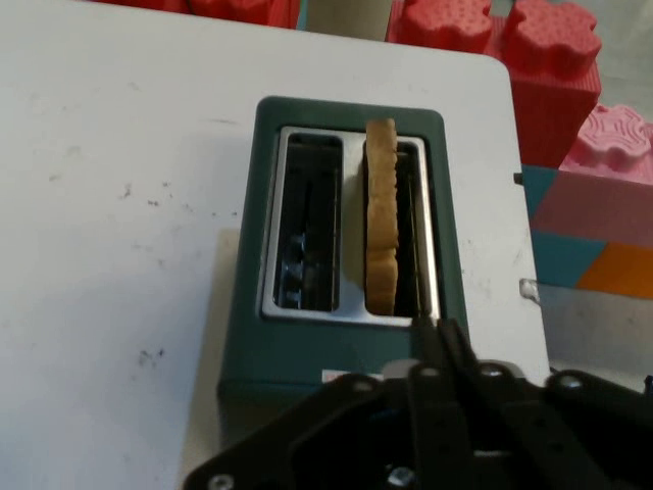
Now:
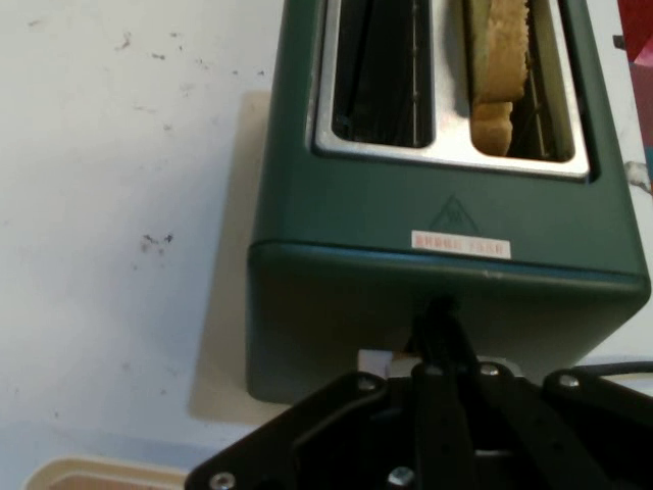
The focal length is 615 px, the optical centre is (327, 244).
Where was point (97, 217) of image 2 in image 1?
[104, 338]
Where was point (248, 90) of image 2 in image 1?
[224, 227]
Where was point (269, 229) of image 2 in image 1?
[231, 371]
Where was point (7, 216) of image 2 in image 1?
[34, 340]
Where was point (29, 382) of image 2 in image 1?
[53, 473]
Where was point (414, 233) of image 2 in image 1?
[324, 371]
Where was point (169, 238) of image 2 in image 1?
[161, 352]
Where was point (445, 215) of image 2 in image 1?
[344, 358]
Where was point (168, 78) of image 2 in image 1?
[161, 220]
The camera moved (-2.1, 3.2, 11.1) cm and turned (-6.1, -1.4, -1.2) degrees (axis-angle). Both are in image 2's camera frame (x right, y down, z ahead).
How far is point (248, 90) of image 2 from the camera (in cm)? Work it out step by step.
Match in image 1: (224, 227)
Lens distortion: small
Without the rotation = (224, 227) rotated by (6.1, 1.4, 1.2) degrees = (240, 159)
Shift in y = 159 - 90 = 69 px
Pixels from centre = 159 - 244 = -85 px
Depth = (focal length * move down - pixels from centre * move ahead) / shift = (615 * 3.2 - (-85) * 11.1) / 69 = (1968 - (-943.5)) / 69 = 2911.5 / 69 = 42.2 cm
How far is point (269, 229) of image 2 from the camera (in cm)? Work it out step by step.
Match in image 1: (231, 371)
Lens distortion: small
Without the rotation = (231, 371) rotated by (6.1, 1.4, 1.2) degrees = (246, 302)
Shift in y = 302 - 229 = 73 px
Pixels from centre = 302 - 244 = 58 px
Depth = (focal length * move down - pixels from centre * move ahead) / shift = (615 * 3.2 - 58 * 11.1) / 73 = (1968 - 643.8) / 73 = 1324.2 / 73 = 18.1 cm
